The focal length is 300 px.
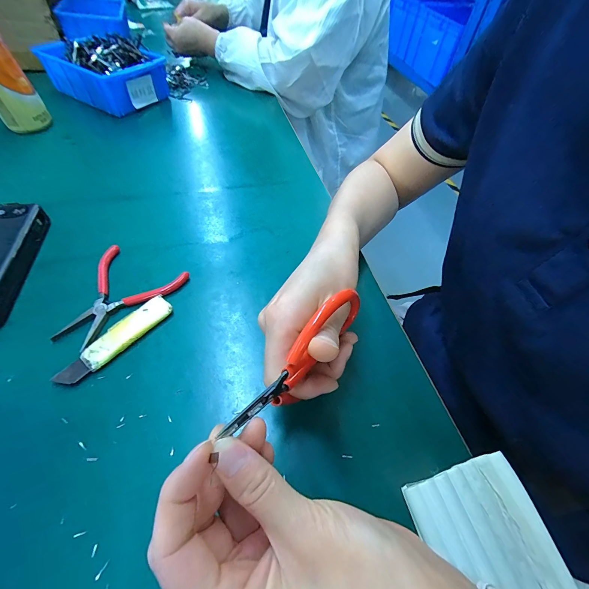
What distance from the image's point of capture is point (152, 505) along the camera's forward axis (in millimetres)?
202

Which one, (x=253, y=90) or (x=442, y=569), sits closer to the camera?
(x=442, y=569)

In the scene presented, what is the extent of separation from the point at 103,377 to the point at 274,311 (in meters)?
0.169

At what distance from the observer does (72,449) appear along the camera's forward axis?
216 mm

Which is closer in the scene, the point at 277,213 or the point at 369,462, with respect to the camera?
the point at 369,462

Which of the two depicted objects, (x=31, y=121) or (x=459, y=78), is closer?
(x=459, y=78)

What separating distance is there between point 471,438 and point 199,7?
0.990m

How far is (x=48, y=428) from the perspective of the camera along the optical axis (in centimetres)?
22.3

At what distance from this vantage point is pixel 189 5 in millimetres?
678

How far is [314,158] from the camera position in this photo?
2.641 ft

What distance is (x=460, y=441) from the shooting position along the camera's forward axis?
23.2 centimetres

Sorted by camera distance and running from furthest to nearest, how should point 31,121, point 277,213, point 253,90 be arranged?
point 253,90, point 31,121, point 277,213

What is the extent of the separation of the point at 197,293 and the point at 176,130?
0.384m

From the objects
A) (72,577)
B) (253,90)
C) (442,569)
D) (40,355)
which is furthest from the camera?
(253,90)

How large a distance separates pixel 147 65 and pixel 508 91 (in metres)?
0.569

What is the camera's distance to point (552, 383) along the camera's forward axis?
20.1 cm

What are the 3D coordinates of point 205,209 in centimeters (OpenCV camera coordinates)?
(-11.7, -11.2, 38.8)

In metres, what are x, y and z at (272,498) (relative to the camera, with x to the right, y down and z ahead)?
(-0.009, 0.088, 0.128)

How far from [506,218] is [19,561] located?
1.312ft

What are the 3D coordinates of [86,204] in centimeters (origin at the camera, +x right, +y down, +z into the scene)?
(-27.0, -11.7, 38.3)

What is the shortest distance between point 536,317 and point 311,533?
0.655ft

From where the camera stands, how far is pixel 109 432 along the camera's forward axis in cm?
22.4

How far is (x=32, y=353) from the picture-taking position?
0.843 ft
